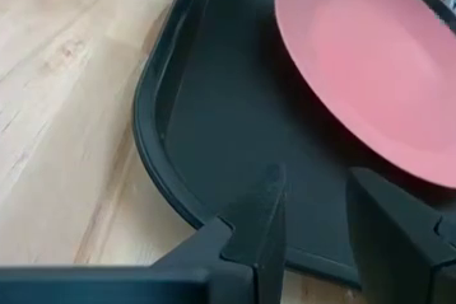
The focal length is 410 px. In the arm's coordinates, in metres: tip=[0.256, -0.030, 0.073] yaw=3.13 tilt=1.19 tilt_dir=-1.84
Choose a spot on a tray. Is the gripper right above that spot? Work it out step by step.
Tray: pixel (232, 117)
Going straight down, the gripper lands at: (202, 278)
Error right in the picture ≈ 0.003 m
Error up in the picture ≈ 0.079 m
Picture right, in the arm's axes = (cos(yaw), sin(yaw)) = (cos(3.13), sin(3.13)) = (-1.000, 0.012)
Picture up, in the arm's axes = (-sin(yaw), cos(yaw)) = (-0.012, -1.000)
Move = error right × picture right + error up × picture up = 0.003 × (-1.000, 0.012) + 0.079 × (-0.012, -1.000) = (-0.004, -0.079) m
Target = tip + move = (0.256, -0.030) + (-0.004, -0.079) = (0.252, -0.109) m
Length of the move = √((-0.004)² + (-0.079)²) = 0.079 m
Lined up (within 0.02 m)? 0.079 ≥ 0.02, so no
